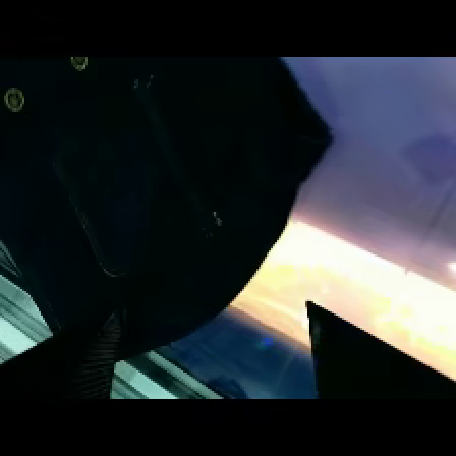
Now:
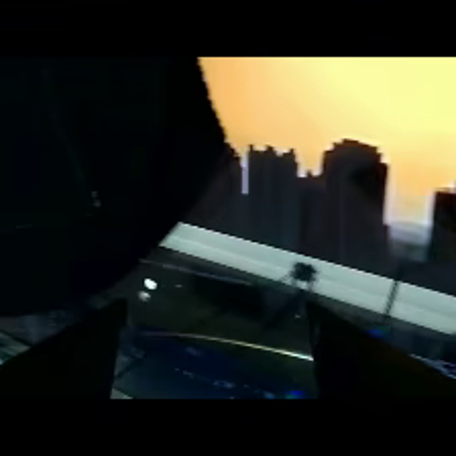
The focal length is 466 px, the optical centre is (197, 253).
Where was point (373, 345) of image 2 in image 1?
on the gripper
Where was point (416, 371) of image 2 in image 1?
on the gripper
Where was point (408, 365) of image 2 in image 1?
on the gripper
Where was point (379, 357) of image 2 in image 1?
on the gripper
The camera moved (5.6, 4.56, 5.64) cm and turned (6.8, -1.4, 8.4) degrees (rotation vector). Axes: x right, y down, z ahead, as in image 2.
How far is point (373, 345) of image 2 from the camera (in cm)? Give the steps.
Same point in image 1: it moves with the camera, so can't triangulate
Depth by eye ≈ 12.8 cm
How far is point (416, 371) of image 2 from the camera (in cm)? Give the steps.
Same point in image 1: it moves with the camera, so can't triangulate
Depth by eye ≈ 11.3 cm
